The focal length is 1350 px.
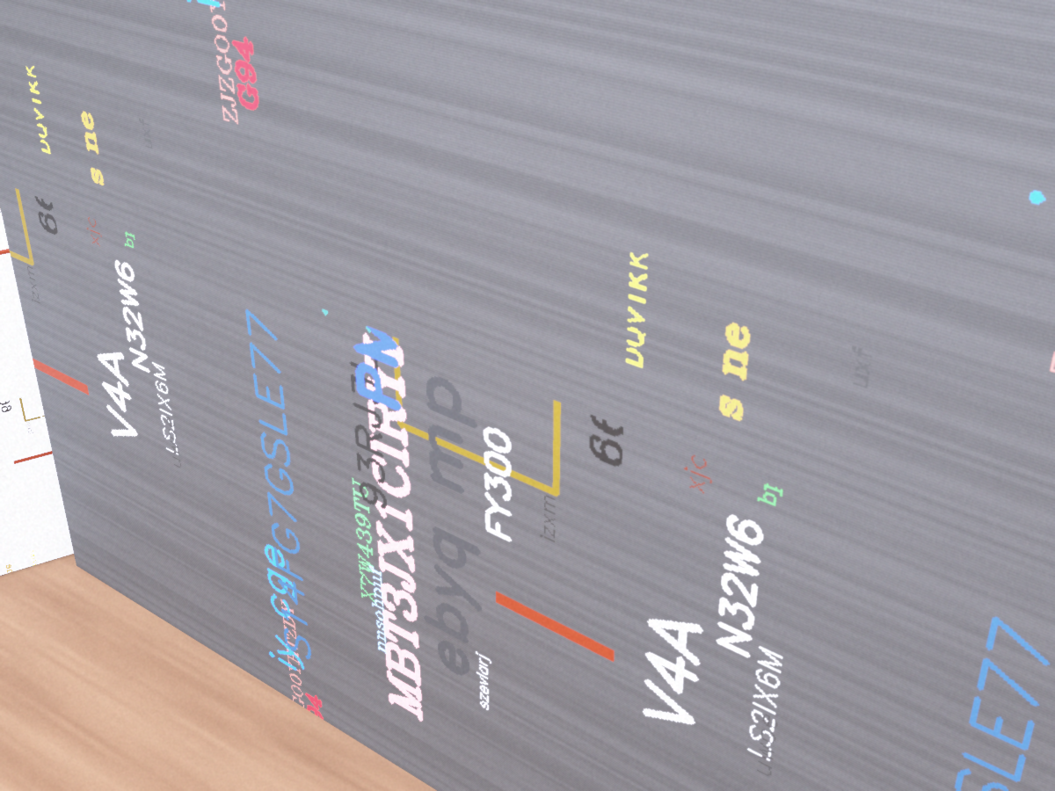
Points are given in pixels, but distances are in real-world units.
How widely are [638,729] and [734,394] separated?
0.07 meters

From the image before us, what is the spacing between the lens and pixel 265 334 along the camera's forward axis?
0.26 m

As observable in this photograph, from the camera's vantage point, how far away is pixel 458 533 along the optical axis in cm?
24.9

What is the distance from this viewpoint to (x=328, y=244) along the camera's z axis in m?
0.24

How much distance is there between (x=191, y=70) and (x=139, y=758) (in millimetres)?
153

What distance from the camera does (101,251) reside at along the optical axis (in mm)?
287

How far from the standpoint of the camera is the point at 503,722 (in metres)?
0.26

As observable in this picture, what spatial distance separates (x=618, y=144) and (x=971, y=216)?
51mm

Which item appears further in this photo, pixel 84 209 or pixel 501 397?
pixel 84 209

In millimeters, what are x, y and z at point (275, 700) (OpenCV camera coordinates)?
(-59, 72, 315)

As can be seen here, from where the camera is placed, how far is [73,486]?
341mm

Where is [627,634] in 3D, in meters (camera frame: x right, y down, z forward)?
(0.017, 0.041, 0.231)

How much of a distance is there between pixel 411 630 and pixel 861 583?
0.351ft

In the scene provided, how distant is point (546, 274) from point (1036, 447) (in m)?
0.08

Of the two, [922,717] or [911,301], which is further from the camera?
[922,717]

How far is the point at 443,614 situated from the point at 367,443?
0.04 m

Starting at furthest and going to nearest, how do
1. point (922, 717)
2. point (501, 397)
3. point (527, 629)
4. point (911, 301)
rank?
point (527, 629), point (501, 397), point (922, 717), point (911, 301)

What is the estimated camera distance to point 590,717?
246mm

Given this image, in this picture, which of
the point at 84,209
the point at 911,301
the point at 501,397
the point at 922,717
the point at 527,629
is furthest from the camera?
the point at 84,209

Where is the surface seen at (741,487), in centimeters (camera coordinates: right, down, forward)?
(3.2, 1.4, 20.1)

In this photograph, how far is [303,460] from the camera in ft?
0.89

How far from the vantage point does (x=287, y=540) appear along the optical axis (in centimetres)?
28.7
